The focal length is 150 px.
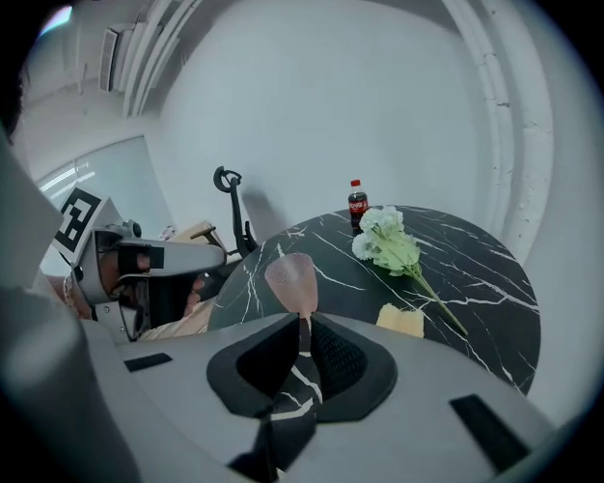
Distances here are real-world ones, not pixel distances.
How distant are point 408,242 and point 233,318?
37.2cm

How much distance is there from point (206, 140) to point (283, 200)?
0.965m

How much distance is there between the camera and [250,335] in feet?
0.227

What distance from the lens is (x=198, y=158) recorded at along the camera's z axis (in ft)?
3.891

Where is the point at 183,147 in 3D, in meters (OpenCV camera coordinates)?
(-1.300, -1.037, 1.178)

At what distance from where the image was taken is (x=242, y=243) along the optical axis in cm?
90.2

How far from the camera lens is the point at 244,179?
3.687 feet

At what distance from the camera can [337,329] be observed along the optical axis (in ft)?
0.252

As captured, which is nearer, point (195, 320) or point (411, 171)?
point (411, 171)

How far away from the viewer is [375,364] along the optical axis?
0.046 m

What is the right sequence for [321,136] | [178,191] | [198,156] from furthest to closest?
[178,191] → [198,156] → [321,136]

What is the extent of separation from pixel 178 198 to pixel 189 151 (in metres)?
0.738

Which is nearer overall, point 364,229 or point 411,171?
point 364,229

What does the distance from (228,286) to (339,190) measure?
2.538 ft

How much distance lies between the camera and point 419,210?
18.65 inches

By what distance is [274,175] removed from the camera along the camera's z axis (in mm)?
993

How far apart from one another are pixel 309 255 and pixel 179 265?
0.341m

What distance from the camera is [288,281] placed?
0.683 ft

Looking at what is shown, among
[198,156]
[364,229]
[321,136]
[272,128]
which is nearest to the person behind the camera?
[364,229]

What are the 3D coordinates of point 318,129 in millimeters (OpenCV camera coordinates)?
(95, -631, 705)

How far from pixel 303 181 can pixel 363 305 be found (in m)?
0.864

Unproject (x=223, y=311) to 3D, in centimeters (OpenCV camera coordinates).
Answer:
(-18.5, 16.4, 30.0)

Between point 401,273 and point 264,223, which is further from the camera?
point 264,223
